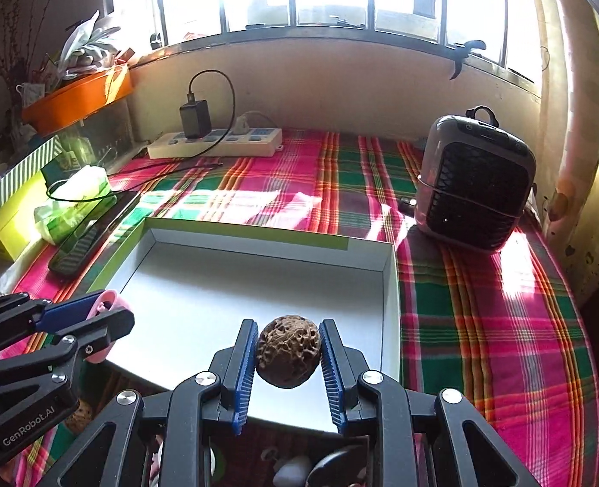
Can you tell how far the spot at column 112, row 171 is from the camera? Depth: 16.8 inches.
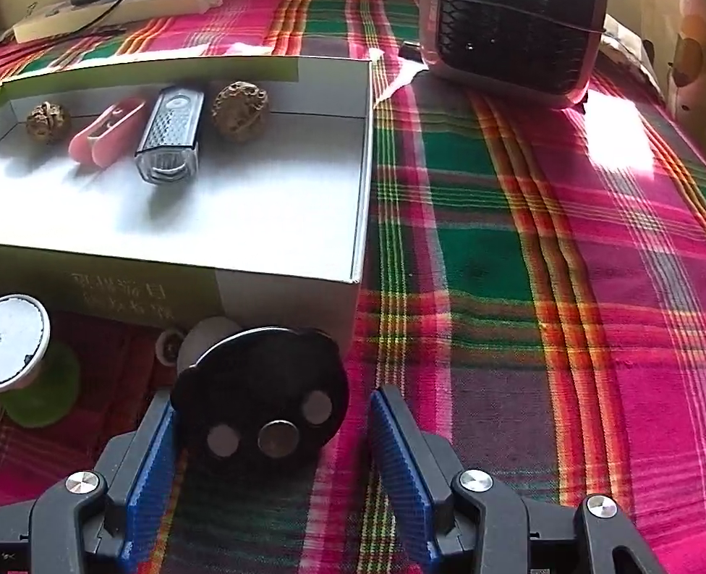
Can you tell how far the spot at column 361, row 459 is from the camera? Depth: 4.8 inches.
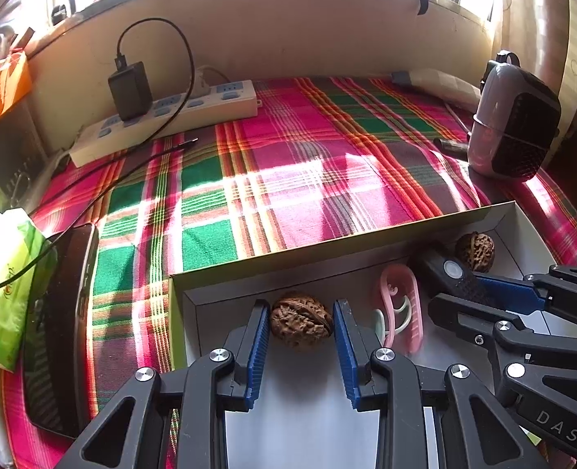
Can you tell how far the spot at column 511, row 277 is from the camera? Depth: 5.3 inches.
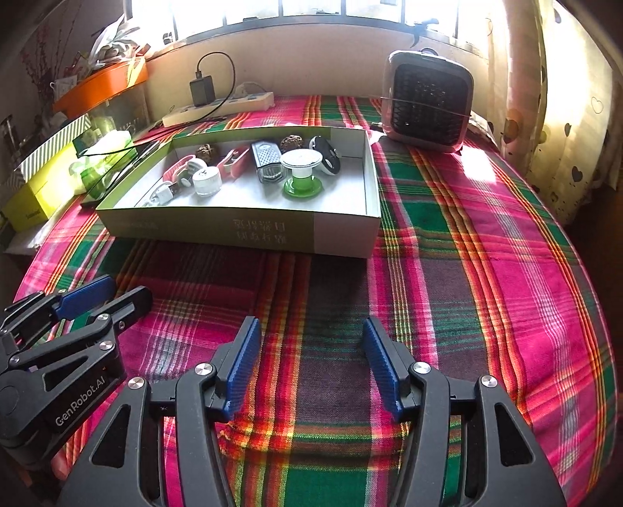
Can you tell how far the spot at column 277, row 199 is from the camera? Depth: 7.8 inches.
